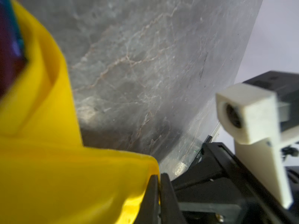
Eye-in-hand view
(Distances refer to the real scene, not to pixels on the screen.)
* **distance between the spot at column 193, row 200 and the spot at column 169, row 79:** 9.4 centimetres
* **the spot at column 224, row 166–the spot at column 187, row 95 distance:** 8.1 centimetres
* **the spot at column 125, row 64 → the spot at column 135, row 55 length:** 0.9 centimetres
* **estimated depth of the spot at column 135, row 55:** 7.6 centimetres
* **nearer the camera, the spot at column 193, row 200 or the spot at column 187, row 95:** the spot at column 193, row 200
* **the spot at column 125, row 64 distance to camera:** 7.3 centimetres
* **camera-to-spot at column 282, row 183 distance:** 8.1 centimetres
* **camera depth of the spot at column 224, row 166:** 11.5 centimetres
